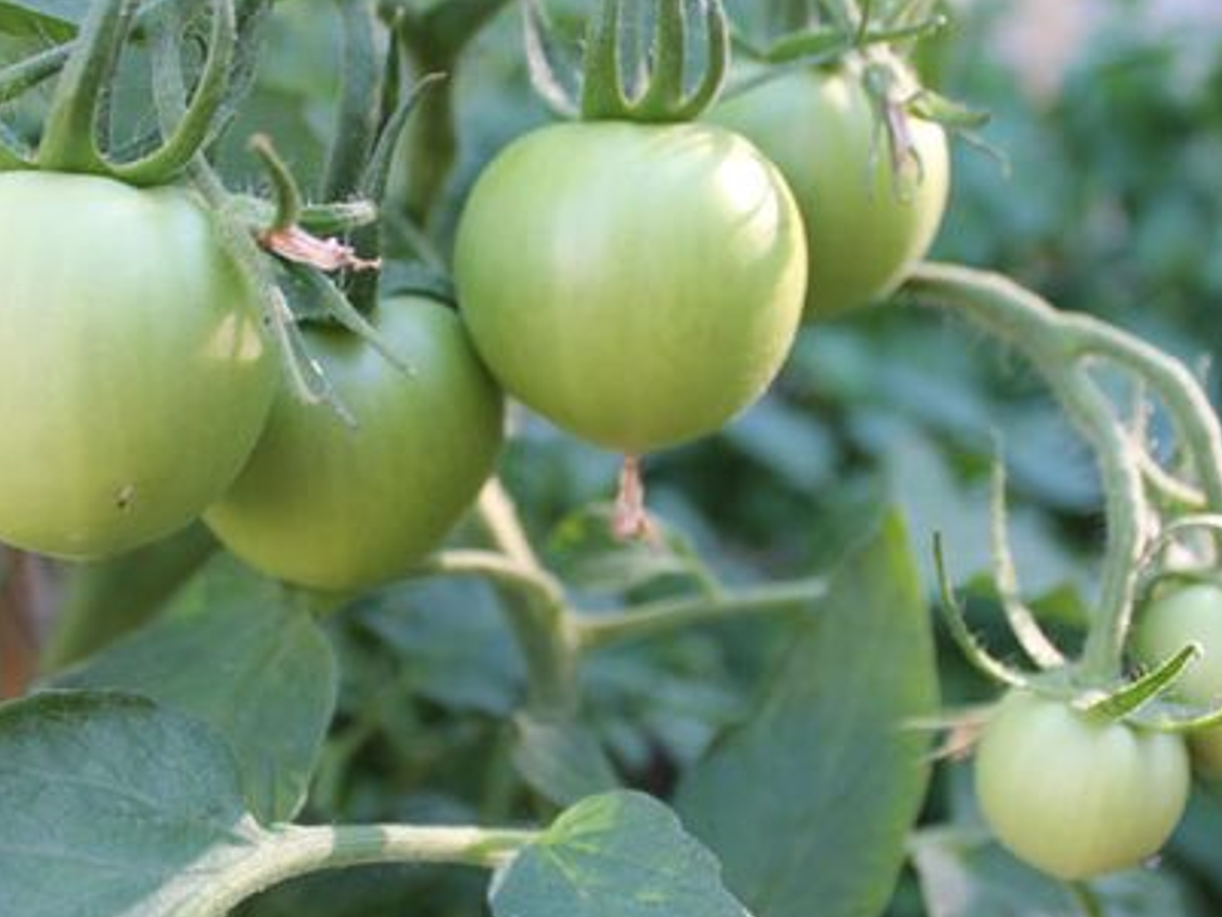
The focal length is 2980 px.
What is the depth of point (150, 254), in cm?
39.1
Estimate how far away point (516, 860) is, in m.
0.448
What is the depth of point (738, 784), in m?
0.549
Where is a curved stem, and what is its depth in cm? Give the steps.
Pixel: (1083, 415)
Edges: (998, 275), (1122, 668)
Size in pixels = √((1122 − 998)² + (668 − 275)²) = 412 px
Physical size ≈ 7.0 cm
Depth = focal length × physical size / size in pixels = 2980 × 7.0 / 412 = 50.6 cm
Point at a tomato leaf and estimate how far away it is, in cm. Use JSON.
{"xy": [830, 766], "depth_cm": 54.2}
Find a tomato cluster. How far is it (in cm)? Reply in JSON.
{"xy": [370, 476], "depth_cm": 44.8}
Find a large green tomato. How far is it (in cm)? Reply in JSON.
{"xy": [68, 361], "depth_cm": 38.7}
